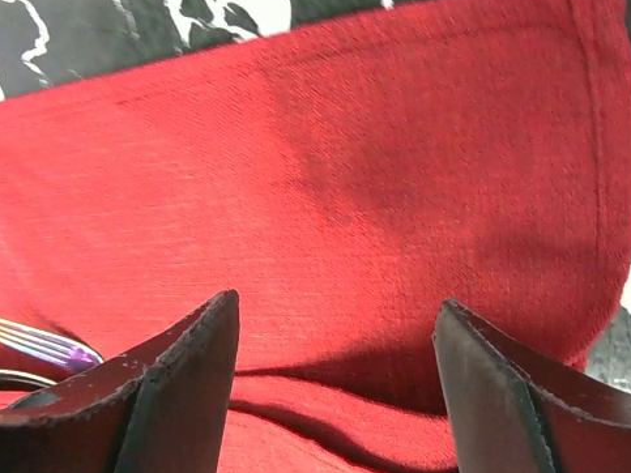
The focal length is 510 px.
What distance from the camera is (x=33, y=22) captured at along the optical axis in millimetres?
190

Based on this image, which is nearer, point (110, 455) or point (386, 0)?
point (110, 455)

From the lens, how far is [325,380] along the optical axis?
206mm

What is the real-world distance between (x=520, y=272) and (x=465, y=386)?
0.197ft

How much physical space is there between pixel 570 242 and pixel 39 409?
0.137 meters

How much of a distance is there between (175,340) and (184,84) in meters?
0.099

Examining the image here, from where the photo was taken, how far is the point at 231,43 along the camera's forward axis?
6.44 inches

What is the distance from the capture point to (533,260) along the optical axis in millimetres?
154

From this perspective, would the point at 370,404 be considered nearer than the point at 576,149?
No

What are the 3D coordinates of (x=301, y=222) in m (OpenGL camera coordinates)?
(-0.005, 0.005, -0.179)

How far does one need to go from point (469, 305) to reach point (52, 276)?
0.630ft

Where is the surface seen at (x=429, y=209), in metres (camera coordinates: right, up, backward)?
(0.036, 0.008, -0.159)

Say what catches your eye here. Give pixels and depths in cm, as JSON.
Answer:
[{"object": "napkin", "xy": [345, 145], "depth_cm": 16.2}]

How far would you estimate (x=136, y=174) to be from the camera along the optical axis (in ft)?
0.649

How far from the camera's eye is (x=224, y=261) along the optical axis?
200mm

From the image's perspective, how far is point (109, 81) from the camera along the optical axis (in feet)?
0.610

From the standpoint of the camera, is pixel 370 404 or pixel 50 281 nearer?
pixel 370 404

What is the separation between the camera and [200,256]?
203 mm
